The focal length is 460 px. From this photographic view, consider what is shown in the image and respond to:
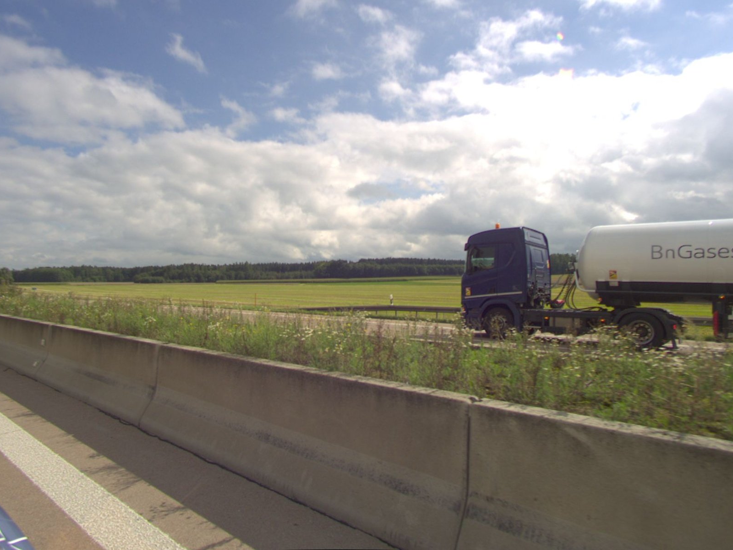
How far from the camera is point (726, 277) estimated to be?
11.3 meters

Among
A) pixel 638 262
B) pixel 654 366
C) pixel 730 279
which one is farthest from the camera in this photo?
pixel 638 262

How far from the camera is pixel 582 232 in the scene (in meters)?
13.1

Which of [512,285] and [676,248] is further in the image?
[512,285]

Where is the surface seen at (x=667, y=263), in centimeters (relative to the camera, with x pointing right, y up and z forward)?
(756, 28, 1193)

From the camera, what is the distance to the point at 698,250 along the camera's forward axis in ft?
37.9

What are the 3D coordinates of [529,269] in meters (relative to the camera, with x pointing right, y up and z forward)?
(4.88, 0.15, 13.99)

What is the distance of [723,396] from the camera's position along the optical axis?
2.11 meters

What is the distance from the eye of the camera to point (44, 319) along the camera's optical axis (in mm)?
7708

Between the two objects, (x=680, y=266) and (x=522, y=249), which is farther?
(x=522, y=249)

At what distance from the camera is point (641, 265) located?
501 inches

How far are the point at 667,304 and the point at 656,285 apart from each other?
165 centimetres

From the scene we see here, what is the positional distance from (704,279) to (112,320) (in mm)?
13087

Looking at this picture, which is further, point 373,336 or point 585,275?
point 373,336

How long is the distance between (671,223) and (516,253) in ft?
12.7

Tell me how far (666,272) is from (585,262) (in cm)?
184

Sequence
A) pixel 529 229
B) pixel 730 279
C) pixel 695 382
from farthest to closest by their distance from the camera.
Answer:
pixel 529 229 > pixel 730 279 > pixel 695 382

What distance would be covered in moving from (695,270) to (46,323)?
13.9m

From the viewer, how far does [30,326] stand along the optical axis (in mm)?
7407

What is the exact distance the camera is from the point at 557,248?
13.5 meters

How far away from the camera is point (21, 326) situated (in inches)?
305

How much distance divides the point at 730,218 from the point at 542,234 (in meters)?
4.27

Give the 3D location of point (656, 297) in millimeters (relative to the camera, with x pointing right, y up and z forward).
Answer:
(7701, -577, 12616)
